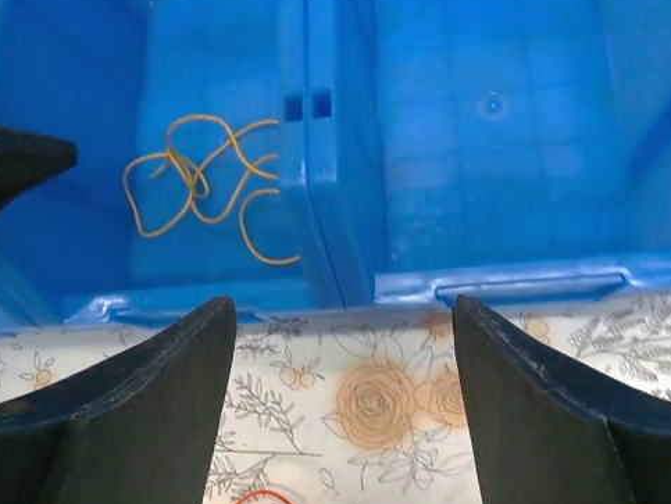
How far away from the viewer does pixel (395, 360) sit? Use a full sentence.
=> In camera coordinates, pixel (395, 360) has a depth of 0.279 m.
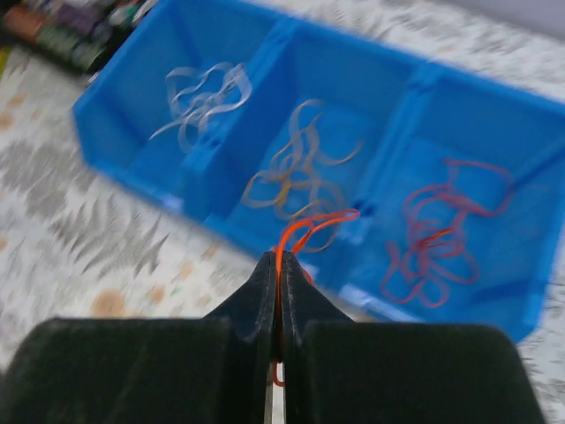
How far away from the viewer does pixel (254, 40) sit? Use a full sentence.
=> In camera coordinates, pixel (254, 40) has a depth of 0.408 m.
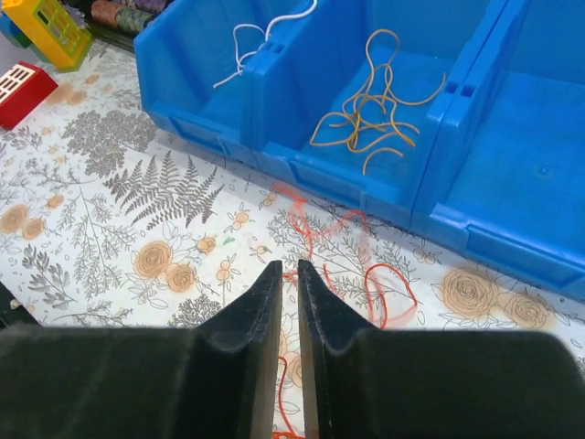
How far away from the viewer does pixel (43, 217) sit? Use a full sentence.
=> In camera coordinates, pixel (43, 217) has a depth of 0.421 m.
